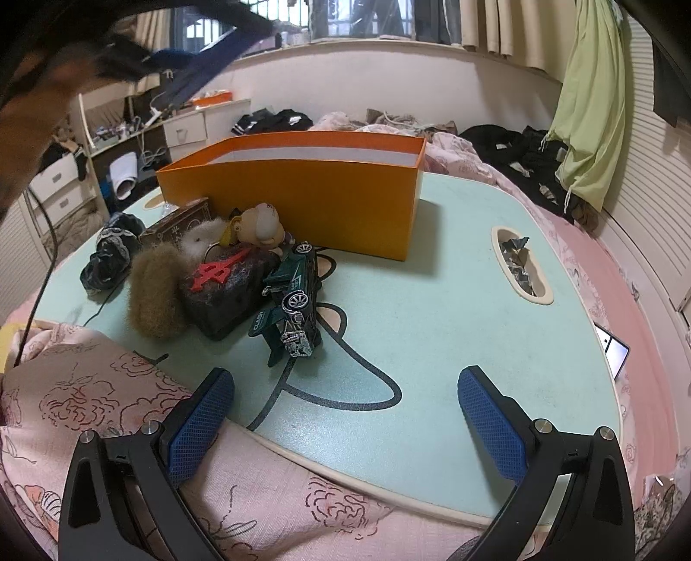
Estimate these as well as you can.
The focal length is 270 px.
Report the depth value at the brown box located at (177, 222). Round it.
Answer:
roughly 17 centimeters
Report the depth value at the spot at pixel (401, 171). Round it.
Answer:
roughly 14 centimeters
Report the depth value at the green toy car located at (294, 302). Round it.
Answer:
roughly 11 centimeters
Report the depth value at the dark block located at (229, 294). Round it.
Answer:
roughly 12 centimeters
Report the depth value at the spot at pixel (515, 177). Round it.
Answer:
roughly 88 centimeters
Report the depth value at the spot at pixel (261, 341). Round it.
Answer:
roughly 13 centimeters
